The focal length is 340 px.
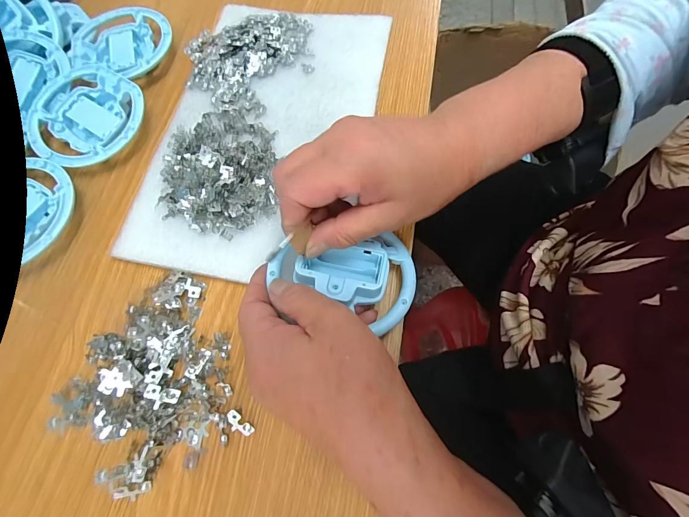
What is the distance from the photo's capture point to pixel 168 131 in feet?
1.030

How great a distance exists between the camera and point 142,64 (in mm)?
341

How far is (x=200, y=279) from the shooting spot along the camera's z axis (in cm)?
27.0

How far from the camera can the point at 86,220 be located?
299 mm

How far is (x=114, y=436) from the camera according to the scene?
22.9 cm

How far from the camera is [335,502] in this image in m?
0.216

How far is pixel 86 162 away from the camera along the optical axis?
30.4cm

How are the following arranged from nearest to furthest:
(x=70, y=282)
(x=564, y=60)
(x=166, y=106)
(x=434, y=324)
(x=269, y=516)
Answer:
1. (x=269, y=516)
2. (x=564, y=60)
3. (x=70, y=282)
4. (x=166, y=106)
5. (x=434, y=324)

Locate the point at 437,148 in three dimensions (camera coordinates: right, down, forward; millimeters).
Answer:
(54, -64, 198)

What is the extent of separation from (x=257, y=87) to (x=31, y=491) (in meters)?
0.359

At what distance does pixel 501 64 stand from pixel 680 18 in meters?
0.789

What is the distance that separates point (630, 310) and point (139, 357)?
326 mm

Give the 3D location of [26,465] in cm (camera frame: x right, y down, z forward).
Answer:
(-21.3, 13.9, 22.9)

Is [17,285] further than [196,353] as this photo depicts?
Yes

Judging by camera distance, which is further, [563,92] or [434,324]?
[434,324]

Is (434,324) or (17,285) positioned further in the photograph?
(434,324)

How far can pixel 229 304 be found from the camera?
0.265 metres

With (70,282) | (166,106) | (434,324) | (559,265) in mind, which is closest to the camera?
(70,282)

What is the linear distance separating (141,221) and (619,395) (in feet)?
1.183

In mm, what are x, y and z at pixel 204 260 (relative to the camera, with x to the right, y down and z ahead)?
(-110, 2, 268)

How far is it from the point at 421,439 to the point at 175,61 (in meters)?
0.418

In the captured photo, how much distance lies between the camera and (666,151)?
22.2 cm

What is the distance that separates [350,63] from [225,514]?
390mm
